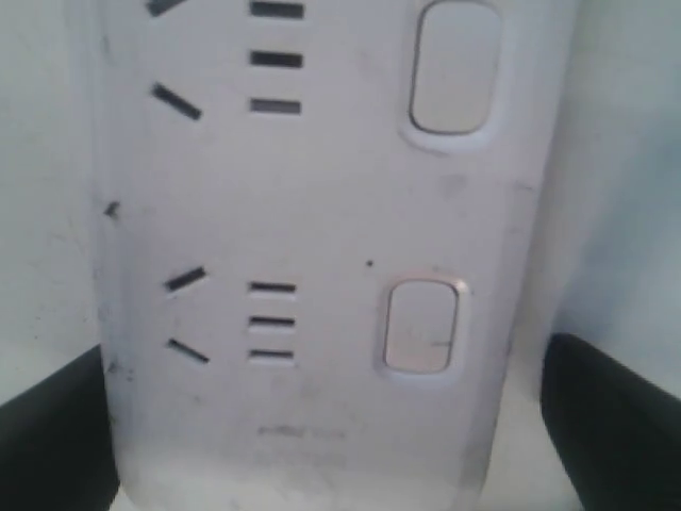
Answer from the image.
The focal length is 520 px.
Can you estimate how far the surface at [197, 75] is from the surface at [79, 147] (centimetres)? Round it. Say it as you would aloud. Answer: five centimetres
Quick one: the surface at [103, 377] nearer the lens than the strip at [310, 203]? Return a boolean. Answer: false
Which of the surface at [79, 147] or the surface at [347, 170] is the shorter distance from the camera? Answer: the surface at [347, 170]
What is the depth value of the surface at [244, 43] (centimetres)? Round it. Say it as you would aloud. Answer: seven centimetres
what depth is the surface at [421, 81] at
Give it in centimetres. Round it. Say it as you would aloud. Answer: seven centimetres
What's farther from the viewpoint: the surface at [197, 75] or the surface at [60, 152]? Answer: the surface at [60, 152]
